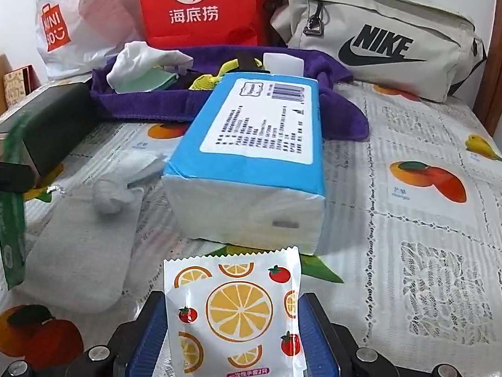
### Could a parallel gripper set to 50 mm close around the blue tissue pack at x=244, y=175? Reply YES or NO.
NO.

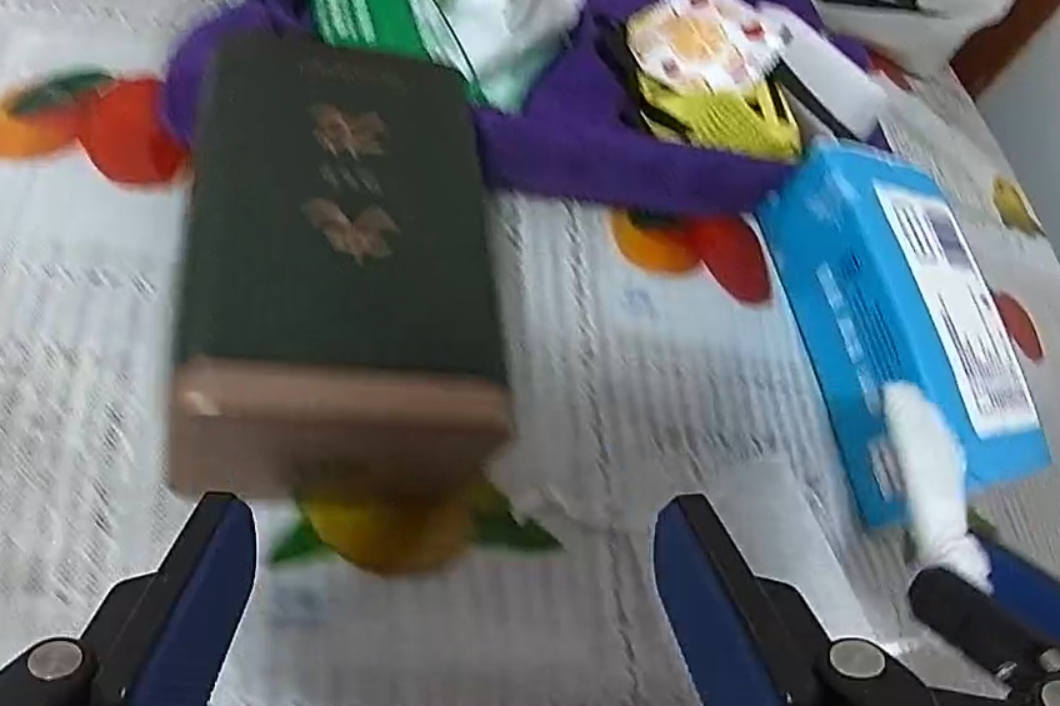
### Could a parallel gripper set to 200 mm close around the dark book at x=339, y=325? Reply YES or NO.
YES.

